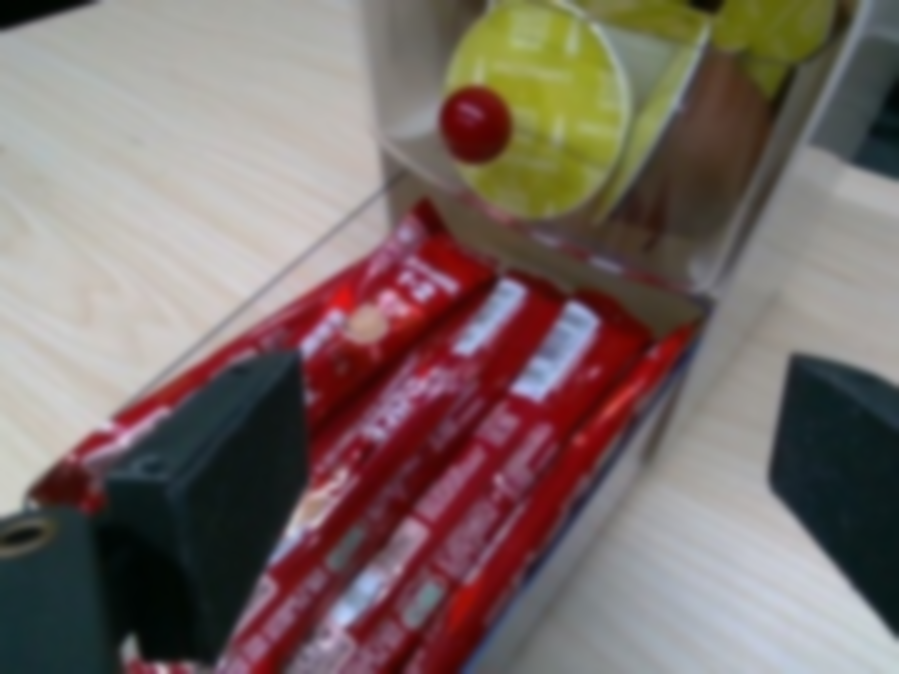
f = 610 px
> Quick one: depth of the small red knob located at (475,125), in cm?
13.7
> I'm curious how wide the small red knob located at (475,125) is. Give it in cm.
1.6
